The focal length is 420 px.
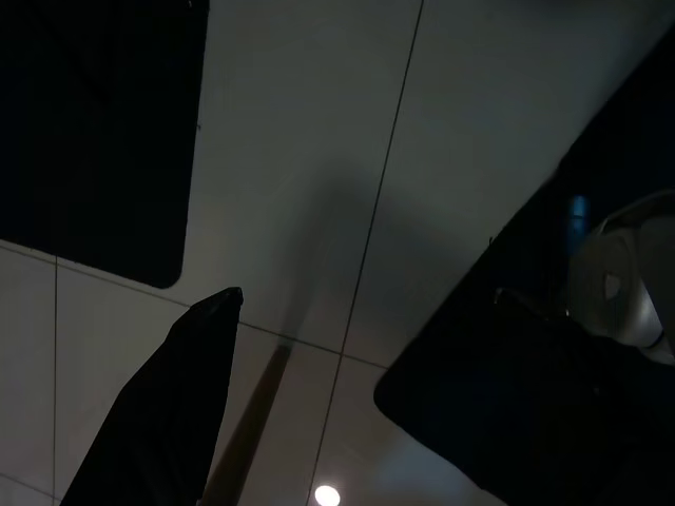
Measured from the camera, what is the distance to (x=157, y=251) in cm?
73.8

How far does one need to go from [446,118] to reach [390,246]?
19.7 cm

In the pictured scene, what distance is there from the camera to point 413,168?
0.60m

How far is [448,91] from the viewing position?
0.57 meters

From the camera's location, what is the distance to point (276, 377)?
0.68 metres

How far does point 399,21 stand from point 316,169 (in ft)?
0.74

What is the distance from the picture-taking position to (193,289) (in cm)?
74.1

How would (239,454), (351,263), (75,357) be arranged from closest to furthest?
(239,454)
(351,263)
(75,357)

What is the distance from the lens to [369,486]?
2.578 ft

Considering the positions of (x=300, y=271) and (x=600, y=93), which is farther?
(x=300, y=271)

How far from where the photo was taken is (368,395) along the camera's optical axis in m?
0.73

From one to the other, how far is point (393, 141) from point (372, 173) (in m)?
0.05

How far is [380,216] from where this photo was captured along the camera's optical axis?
0.63 metres

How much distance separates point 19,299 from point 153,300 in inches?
12.10

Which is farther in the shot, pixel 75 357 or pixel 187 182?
pixel 75 357

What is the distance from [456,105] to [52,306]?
2.696 ft

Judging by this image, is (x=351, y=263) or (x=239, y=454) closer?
(x=239, y=454)

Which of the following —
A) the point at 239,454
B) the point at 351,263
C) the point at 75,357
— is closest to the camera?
the point at 239,454

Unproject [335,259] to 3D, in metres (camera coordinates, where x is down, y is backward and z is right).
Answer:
(0.007, -0.667, -0.003)

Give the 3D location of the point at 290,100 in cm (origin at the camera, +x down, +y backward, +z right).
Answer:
(-22.5, -61.6, -6.9)

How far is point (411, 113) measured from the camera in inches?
22.99

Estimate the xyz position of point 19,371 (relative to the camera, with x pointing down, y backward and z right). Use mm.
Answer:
(243, -878, -665)

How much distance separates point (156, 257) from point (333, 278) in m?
0.32
